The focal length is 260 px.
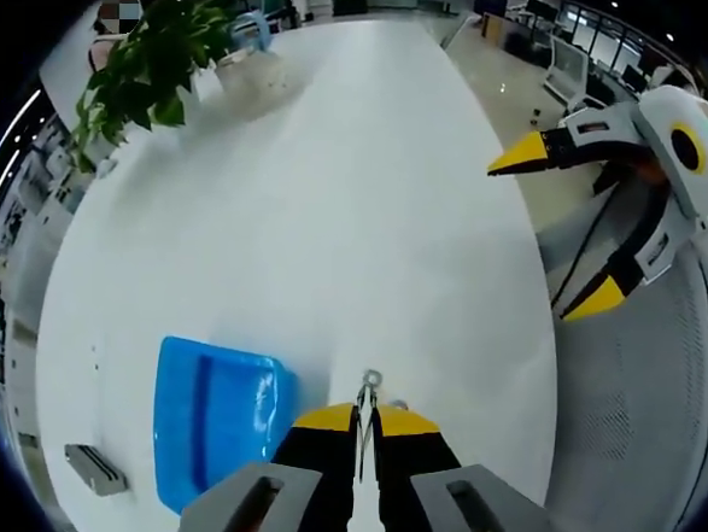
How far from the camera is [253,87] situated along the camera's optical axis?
35.0 centimetres

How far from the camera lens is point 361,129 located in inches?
13.18

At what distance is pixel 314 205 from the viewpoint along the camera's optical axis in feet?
0.910

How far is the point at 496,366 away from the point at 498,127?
2.149 meters

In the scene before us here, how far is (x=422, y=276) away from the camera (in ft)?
0.753

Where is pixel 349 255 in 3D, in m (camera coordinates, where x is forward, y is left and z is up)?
(0.246, 0.005, 0.010)

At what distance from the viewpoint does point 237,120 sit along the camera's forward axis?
0.401 metres

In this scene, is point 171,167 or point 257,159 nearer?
point 257,159

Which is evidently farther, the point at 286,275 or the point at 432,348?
the point at 286,275

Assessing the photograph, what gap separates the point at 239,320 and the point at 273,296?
4.3 cm

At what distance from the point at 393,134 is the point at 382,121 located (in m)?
0.040

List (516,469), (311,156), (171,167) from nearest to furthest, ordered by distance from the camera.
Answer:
1. (516,469)
2. (311,156)
3. (171,167)

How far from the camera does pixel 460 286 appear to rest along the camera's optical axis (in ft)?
0.728

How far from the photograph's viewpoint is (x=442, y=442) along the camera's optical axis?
0.067 m

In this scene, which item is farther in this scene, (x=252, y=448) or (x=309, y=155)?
(x=309, y=155)

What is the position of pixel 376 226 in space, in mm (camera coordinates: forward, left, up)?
(258, -23, 41)

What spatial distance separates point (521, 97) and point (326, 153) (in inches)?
111.97

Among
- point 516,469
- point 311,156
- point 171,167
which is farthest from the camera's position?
point 171,167

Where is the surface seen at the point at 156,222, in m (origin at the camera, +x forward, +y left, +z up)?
(0.307, 0.311, 0.073)

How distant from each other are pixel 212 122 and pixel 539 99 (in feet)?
9.973

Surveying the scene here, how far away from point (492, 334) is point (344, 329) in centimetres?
13.4

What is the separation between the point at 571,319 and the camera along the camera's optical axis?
12.4cm

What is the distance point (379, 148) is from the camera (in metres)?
0.311
